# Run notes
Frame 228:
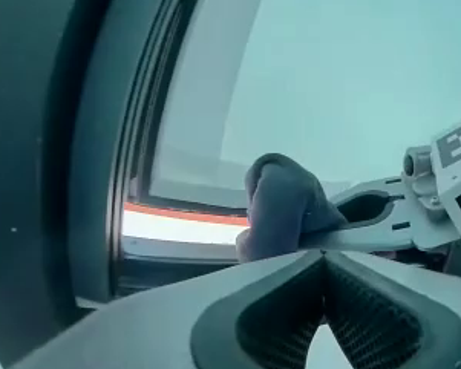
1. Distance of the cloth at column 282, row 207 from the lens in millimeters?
Approx. 152 mm.
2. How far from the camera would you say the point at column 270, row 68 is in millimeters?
Approx. 314 mm.
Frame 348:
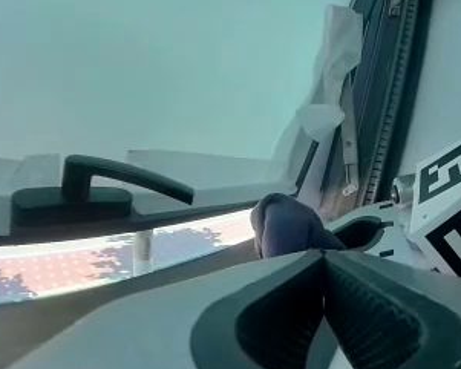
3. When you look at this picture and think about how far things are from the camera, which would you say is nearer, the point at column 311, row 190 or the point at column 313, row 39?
The point at column 313, row 39.
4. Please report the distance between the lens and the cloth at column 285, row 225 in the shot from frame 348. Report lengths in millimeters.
Approx. 175 mm.
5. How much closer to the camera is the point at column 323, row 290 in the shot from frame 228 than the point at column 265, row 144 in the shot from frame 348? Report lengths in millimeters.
317 mm.
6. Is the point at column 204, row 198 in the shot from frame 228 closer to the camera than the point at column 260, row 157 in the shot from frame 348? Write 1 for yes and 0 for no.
1
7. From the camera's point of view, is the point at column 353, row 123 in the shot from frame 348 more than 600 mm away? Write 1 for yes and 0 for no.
0
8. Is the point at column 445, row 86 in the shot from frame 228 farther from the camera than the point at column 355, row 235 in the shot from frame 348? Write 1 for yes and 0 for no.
1
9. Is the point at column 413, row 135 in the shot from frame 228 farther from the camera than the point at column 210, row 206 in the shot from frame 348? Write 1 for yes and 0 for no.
1
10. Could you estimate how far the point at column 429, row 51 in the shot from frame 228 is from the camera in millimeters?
Approx. 321 mm.
